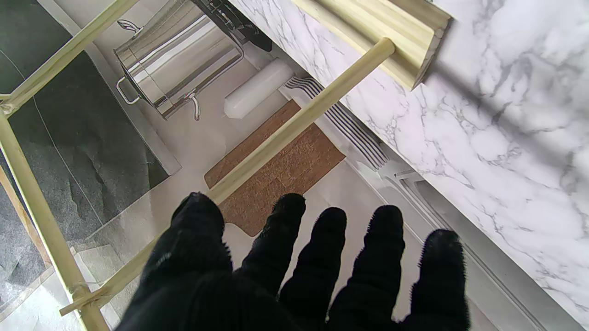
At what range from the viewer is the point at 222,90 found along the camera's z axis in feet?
1.777

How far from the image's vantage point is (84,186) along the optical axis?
1.755 feet

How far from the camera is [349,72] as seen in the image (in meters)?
0.213

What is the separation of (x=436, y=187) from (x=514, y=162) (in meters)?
0.186

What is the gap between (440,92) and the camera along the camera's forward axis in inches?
8.95

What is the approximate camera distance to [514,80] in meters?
0.162

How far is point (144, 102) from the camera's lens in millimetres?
560

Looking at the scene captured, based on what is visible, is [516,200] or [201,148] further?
[201,148]

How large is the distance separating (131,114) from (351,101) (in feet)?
1.562

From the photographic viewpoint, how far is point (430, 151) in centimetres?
32.6

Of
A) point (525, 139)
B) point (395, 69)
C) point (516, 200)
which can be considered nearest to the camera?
point (525, 139)

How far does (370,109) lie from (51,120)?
2.351 ft

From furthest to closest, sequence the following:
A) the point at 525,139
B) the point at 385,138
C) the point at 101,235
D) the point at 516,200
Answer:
the point at 101,235, the point at 385,138, the point at 516,200, the point at 525,139

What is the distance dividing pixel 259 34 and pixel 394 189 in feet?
1.447

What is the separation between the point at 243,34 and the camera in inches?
22.69

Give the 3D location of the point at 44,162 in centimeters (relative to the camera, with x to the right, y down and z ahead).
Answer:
(-55.3, -3.0, 56.0)

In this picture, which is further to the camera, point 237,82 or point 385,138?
point 237,82

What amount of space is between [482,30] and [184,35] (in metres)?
0.638

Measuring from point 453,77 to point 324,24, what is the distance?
140 millimetres

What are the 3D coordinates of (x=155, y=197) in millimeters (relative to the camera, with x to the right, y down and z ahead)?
(-272, 45, 510)

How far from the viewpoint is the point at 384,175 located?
1.506ft

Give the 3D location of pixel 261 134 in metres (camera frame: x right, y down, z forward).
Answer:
(-0.056, -0.083, 0.510)

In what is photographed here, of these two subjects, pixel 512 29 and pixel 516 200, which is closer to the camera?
pixel 512 29
